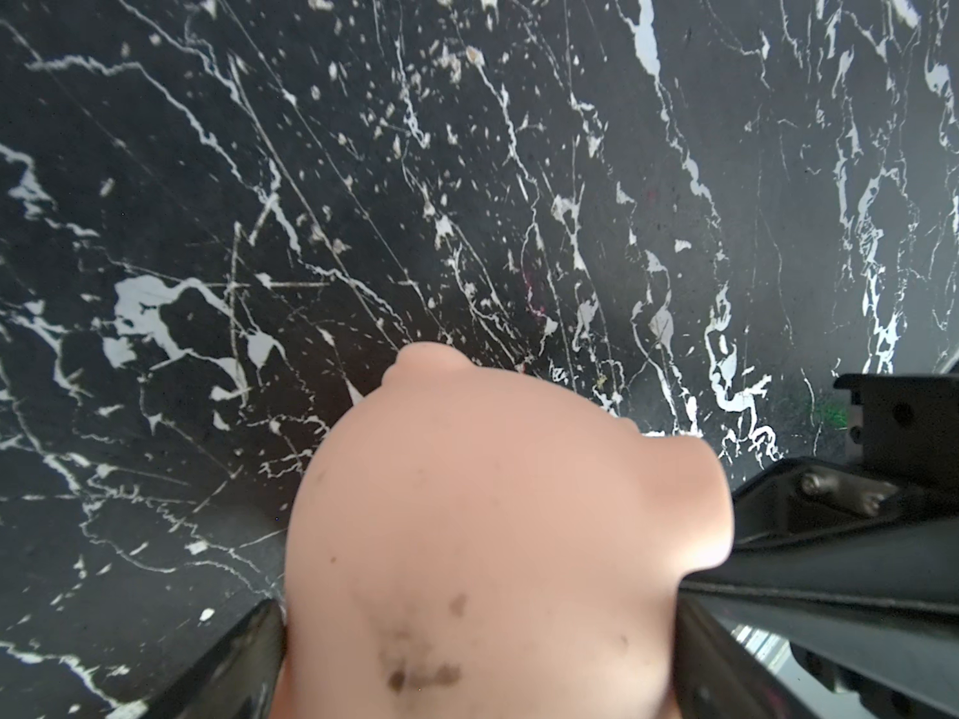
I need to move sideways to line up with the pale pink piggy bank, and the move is 4 mm right.
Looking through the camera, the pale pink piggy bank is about 77 mm away.
